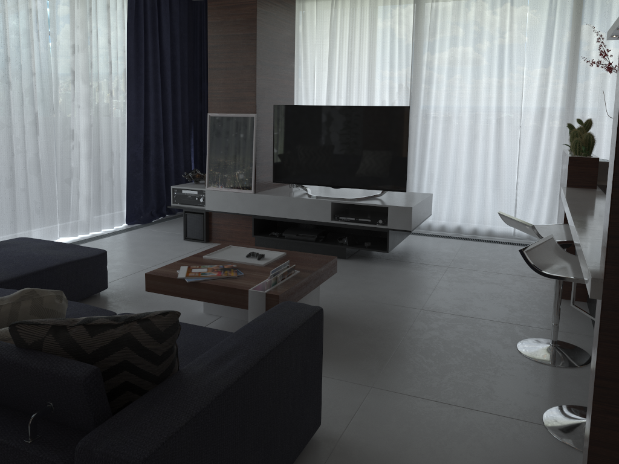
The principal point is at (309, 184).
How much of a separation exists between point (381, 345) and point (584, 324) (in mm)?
1295

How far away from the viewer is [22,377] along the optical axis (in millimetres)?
1264

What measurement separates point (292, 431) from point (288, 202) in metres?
2.91

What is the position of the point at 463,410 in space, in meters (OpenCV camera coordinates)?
(0.63, 0.93, 2.20)

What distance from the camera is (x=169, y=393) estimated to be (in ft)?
4.27

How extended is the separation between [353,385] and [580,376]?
1.08m

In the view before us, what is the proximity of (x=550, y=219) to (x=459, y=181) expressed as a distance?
94cm

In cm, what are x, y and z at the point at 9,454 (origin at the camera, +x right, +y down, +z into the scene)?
(-68, 61, 120)

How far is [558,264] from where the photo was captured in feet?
6.81

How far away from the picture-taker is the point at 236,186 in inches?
189

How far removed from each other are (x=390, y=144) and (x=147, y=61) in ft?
9.74

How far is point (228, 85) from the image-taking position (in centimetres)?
476

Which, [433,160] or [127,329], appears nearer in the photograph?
[127,329]

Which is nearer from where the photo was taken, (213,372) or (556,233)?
(213,372)

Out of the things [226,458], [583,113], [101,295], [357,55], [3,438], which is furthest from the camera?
[357,55]

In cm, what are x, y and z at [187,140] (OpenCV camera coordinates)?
(-150, -54, 654)

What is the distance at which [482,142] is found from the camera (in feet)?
17.7

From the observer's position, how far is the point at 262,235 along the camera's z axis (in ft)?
15.6

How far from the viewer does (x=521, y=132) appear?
522 centimetres

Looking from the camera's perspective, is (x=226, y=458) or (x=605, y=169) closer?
(x=226, y=458)

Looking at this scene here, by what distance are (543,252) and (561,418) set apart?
663mm

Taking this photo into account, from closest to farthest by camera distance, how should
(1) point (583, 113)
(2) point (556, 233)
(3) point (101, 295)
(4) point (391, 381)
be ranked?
(4) point (391, 381), (2) point (556, 233), (3) point (101, 295), (1) point (583, 113)

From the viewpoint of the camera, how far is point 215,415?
1.31 meters
